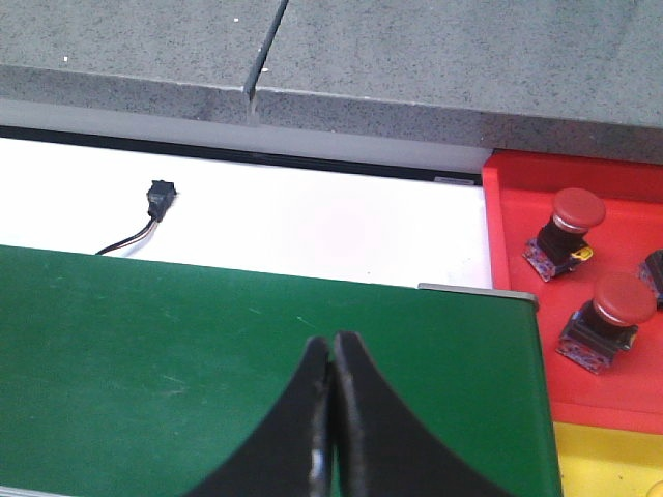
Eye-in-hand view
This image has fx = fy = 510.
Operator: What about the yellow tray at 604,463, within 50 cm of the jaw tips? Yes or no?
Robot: Yes.
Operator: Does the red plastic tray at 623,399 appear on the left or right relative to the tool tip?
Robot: It's right for the red plastic tray at 623,399.
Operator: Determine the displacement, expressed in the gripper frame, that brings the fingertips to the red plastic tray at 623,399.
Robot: Move 20.3 cm to the right, 16.3 cm down and 20.2 cm forward.
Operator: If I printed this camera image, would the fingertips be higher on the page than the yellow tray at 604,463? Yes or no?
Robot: Yes.
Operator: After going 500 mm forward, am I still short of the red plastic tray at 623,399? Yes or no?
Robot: No.
